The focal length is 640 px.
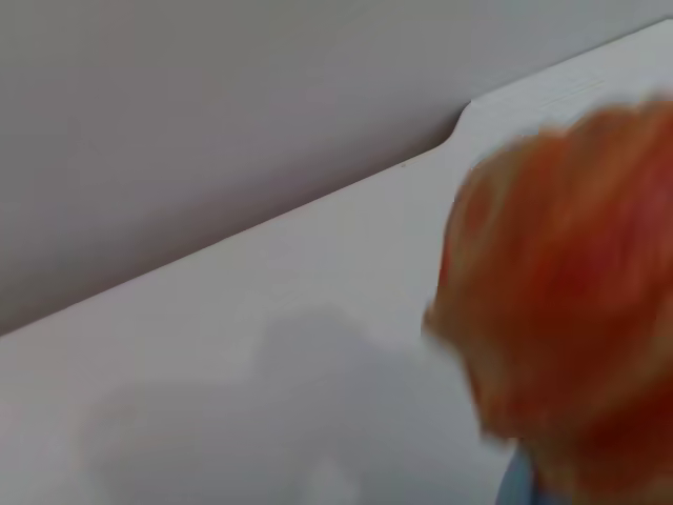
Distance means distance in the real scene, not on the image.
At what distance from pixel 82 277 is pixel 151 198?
55mm

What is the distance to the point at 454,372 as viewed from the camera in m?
0.305

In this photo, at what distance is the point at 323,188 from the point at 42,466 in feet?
0.707

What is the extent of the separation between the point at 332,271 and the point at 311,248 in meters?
0.018

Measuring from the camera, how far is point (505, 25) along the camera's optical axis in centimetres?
38.6

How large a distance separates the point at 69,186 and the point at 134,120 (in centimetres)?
4.1

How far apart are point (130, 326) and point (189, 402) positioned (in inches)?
1.91

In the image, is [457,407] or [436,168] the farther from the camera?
[436,168]

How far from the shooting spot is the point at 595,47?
480 mm

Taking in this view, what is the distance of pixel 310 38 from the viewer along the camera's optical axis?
30.0cm

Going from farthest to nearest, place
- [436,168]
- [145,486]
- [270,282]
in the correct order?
[436,168], [270,282], [145,486]

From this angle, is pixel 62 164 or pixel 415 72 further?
pixel 415 72

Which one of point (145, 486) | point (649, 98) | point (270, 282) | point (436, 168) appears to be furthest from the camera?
point (649, 98)

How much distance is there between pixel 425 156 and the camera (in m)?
0.391

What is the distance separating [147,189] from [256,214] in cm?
7.8

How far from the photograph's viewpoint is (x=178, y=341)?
0.982 feet

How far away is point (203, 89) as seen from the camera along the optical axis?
0.936ft

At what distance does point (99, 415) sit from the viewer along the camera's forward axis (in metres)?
0.274

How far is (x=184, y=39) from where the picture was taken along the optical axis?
261 millimetres

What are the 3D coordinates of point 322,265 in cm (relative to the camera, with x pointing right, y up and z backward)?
(-0.4, -0.5, -33.4)

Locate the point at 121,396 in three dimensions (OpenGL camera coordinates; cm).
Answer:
(-9.0, -6.1, -28.0)

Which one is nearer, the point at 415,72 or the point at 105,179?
the point at 105,179

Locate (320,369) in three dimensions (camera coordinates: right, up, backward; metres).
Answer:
(-0.004, -0.053, -0.298)
